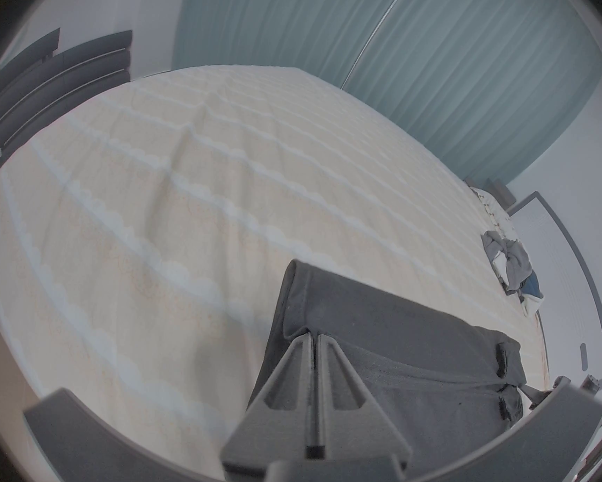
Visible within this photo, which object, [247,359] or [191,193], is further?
[191,193]

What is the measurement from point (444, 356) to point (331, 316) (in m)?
0.17

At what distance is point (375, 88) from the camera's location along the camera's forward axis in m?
0.99

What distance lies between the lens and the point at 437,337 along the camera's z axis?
16.7 centimetres

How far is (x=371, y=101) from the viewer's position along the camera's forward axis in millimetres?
1064

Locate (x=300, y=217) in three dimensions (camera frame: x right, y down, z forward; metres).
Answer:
(-0.001, -0.025, 0.193)

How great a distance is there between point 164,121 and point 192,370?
298 millimetres

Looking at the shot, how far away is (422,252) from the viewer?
25.2cm

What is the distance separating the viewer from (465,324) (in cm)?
20.0

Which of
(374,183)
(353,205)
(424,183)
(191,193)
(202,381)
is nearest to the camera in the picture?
(202,381)

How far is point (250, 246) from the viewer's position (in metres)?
0.15

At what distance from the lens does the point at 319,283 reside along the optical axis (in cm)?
14.9

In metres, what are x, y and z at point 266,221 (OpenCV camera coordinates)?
(-0.034, -0.018, 0.174)

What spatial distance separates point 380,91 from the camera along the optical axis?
0.99 m

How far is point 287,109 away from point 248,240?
13.80 inches

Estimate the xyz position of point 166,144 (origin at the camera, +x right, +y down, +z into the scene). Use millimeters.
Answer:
(-162, -116, 175)

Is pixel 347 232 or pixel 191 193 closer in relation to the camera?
pixel 191 193

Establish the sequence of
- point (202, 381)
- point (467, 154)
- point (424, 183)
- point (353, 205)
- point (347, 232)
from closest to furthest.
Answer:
1. point (202, 381)
2. point (347, 232)
3. point (353, 205)
4. point (424, 183)
5. point (467, 154)

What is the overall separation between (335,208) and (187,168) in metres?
0.18

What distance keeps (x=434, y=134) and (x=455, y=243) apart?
129.5cm

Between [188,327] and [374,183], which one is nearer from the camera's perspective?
[188,327]

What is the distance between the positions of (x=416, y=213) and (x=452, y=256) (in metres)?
0.12

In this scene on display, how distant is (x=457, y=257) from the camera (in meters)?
0.30
